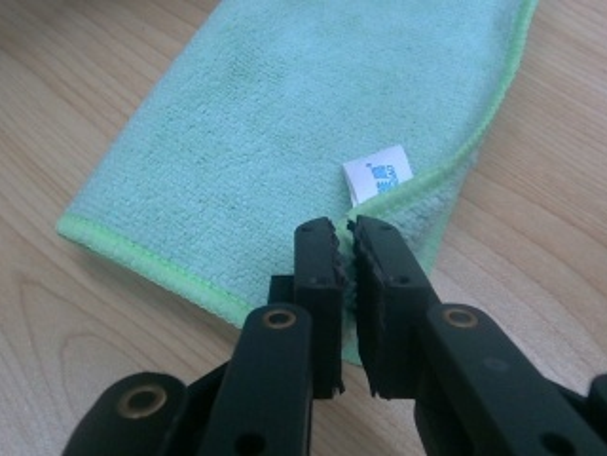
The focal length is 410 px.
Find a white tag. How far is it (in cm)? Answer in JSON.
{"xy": [378, 171], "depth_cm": 13.3}
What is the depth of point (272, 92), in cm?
16.2
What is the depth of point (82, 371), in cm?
12.8
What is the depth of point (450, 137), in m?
0.145
